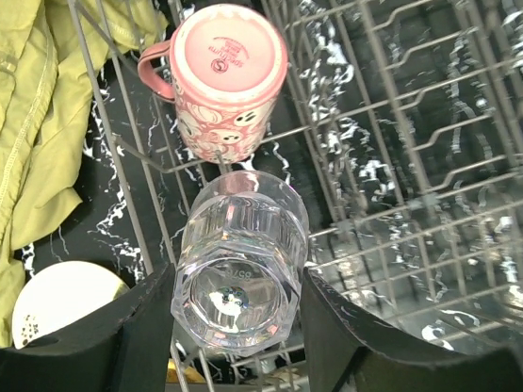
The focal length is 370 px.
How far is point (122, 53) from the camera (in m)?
0.425
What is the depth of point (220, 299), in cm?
13.4
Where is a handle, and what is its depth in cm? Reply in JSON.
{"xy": [156, 51], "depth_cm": 30.5}
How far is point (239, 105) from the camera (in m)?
0.258
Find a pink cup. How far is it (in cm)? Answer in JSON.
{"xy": [228, 57], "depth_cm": 26.2}
